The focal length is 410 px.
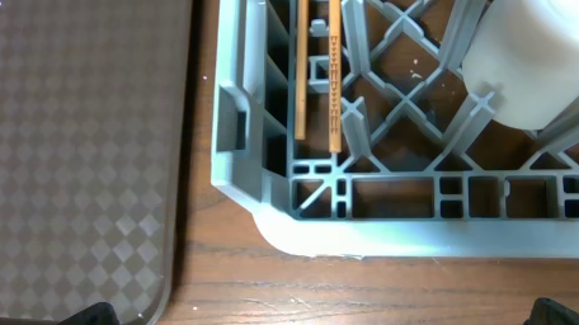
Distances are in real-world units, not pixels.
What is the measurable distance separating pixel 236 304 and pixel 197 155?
0.10 m

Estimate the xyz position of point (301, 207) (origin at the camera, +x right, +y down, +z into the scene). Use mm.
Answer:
(8, 27, 247)

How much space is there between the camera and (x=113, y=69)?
0.31m

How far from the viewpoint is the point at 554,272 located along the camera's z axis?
224mm

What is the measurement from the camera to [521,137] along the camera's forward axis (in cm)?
23.8

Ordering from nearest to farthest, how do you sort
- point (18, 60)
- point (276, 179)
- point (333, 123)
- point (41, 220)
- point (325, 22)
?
point (276, 179)
point (333, 123)
point (325, 22)
point (41, 220)
point (18, 60)

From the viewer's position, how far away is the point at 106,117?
0.31 metres

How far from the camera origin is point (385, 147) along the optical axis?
0.841 feet

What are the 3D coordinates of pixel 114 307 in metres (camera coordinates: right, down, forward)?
(-0.117, 0.098, 0.278)

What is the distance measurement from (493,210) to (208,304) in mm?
185

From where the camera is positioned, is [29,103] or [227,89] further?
[29,103]

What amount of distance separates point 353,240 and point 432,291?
6.1 cm

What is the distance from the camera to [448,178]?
0.23 meters

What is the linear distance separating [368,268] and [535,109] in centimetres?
12.7

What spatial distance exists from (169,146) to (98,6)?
0.13 meters

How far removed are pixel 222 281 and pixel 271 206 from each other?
0.261 ft

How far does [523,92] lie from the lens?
0.602ft

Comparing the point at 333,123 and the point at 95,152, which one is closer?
the point at 333,123

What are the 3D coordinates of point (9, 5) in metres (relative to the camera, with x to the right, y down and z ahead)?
(-0.221, -0.124, 0.346)

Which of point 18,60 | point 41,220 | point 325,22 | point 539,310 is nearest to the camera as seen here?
point 539,310

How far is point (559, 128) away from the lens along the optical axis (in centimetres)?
20.2

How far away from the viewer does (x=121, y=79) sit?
0.31 metres

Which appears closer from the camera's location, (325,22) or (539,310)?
(539,310)
